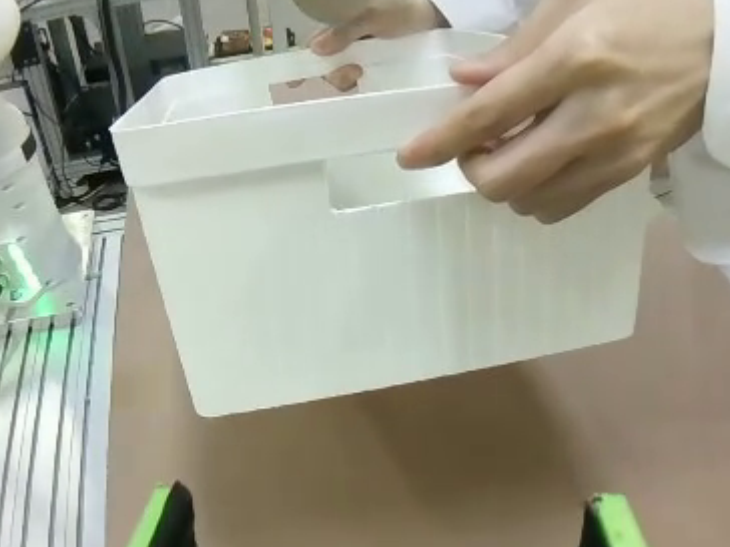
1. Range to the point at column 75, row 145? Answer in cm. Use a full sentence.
The distance between the camera and the point at column 75, row 145 comes out to 257.5cm.
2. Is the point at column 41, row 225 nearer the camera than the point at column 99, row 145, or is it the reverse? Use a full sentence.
Between the point at column 41, row 225 and the point at column 99, row 145, the one closer to the camera is the point at column 41, row 225.
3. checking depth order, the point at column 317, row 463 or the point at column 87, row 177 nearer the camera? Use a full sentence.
Of the point at column 317, row 463 and the point at column 87, row 177, the shallower in depth is the point at column 317, row 463.
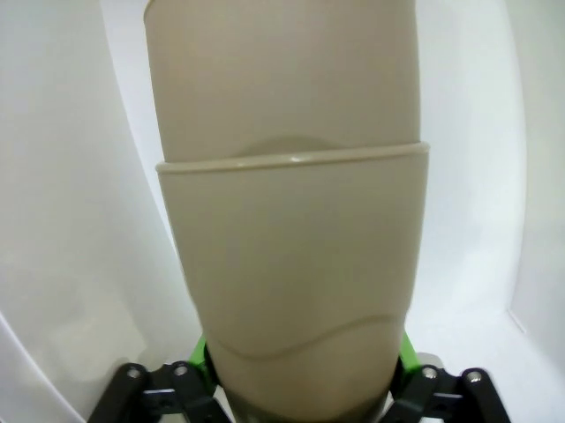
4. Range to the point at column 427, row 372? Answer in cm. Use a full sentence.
The distance between the camera and the point at column 427, row 372 comes out to 8.8cm.
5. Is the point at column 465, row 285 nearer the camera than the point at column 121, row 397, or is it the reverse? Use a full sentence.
Between the point at column 465, row 285 and the point at column 121, row 397, the one closer to the camera is the point at column 121, row 397.
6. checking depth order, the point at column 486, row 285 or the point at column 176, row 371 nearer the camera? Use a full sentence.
Of the point at column 486, row 285 and the point at column 176, row 371, the shallower in depth is the point at column 176, row 371.
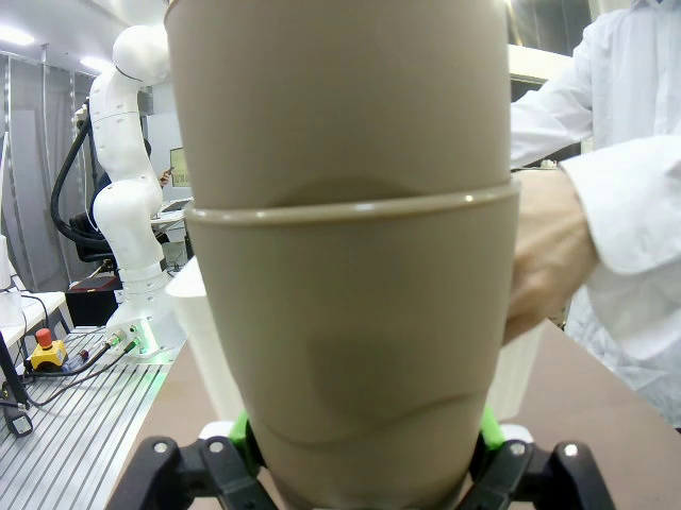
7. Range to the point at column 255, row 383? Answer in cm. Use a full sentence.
The distance between the camera and the point at column 255, row 383 comes out to 8.1cm.
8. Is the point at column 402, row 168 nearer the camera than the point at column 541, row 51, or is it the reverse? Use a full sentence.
Between the point at column 402, row 168 and the point at column 541, row 51, the one closer to the camera is the point at column 402, row 168.
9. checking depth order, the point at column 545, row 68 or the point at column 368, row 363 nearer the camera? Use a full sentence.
Of the point at column 545, row 68 and the point at column 368, row 363, the shallower in depth is the point at column 368, row 363.
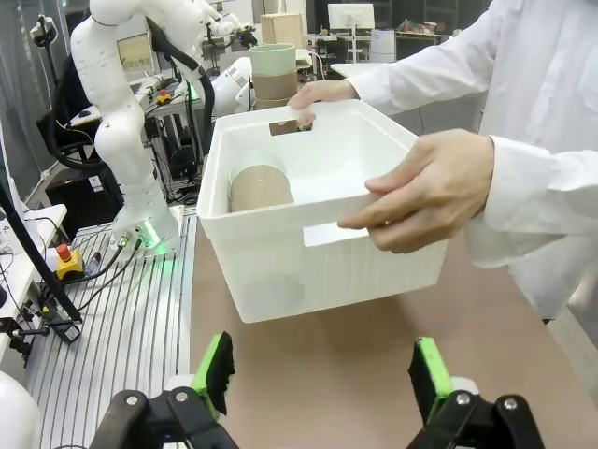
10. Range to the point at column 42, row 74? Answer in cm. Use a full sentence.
The distance between the camera and the point at column 42, row 74 comes out to 355.5cm.
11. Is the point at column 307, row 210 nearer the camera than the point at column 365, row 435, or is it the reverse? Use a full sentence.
Between the point at column 307, row 210 and the point at column 365, row 435, the one closer to the camera is the point at column 307, row 210.
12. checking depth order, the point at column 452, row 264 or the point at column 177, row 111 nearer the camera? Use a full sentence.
Of the point at column 452, row 264 and the point at column 177, row 111, the shallower in depth is the point at column 452, row 264.
